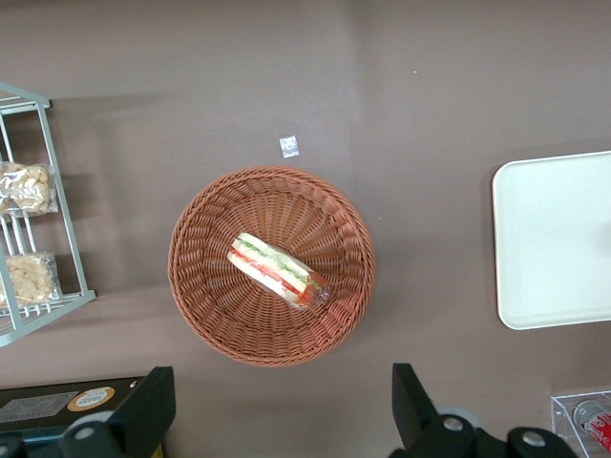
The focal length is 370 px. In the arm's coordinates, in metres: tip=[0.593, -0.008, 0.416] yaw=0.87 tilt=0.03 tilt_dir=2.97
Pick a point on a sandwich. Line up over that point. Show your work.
Sandwich: at (278, 270)
Where the gripper would land: (302, 230)
Offset right in the image ≈ -0.030 m
Offset up in the image ≈ -0.041 m
Image right, in the arm's axes = (cos(yaw), sin(yaw)) = (cos(0.87), sin(0.87)) = (0.645, 0.764)
Image up, in the arm's axes = (-sin(yaw), cos(yaw)) = (-0.764, 0.645)
Move = offset right × image right + offset up × image up = -0.030 × (0.645, 0.764) + (-0.041) × (-0.764, 0.645) = (0.012, -0.049) m
New position = tip + move = (0.593, -0.008) + (0.012, -0.049) = (0.605, -0.057) m
Distance to move = √(0.012² + (-0.049)²) = 0.050 m
Already lined up (within 0.02 m)? 0.050 ≥ 0.02, so no
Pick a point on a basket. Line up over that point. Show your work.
Basket: at (205, 297)
Where the gripper would land: (302, 230)
Offset right in the image ≈ -0.151 m
Offset up in the image ≈ -0.102 m
Image right, in the arm's axes = (cos(yaw), sin(yaw)) = (cos(0.87), sin(0.87)) = (0.645, 0.764)
Image up, in the arm's axes = (-sin(yaw), cos(yaw)) = (-0.764, 0.645)
Move = offset right × image right + offset up × image up = -0.151 × (0.645, 0.764) + (-0.102) × (-0.764, 0.645) = (-0.019, -0.181) m
New position = tip + move = (0.593, -0.008) + (-0.019, -0.181) = (0.574, -0.189) m
Distance to move = √((-0.019)² + (-0.181)²) = 0.182 m
Already lined up (within 0.02 m)? 0.182 ≥ 0.02, so no
